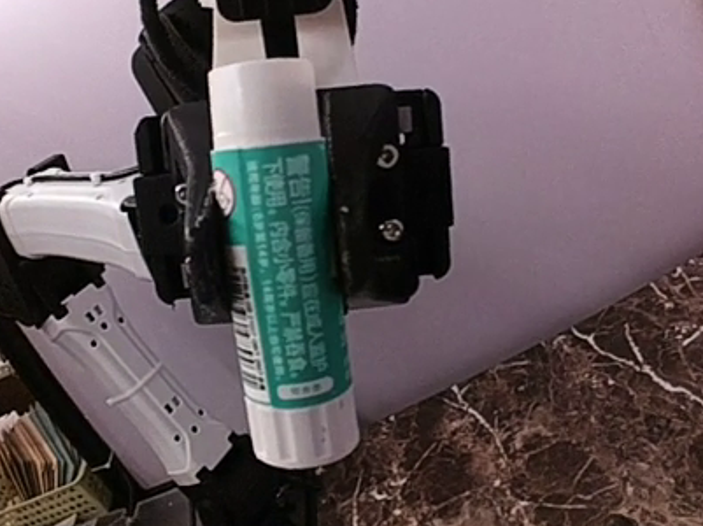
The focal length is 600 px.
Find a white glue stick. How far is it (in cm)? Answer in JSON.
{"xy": [269, 146], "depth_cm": 10.8}
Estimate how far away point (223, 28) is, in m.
0.184
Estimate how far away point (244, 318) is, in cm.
11.4
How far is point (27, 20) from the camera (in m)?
0.574
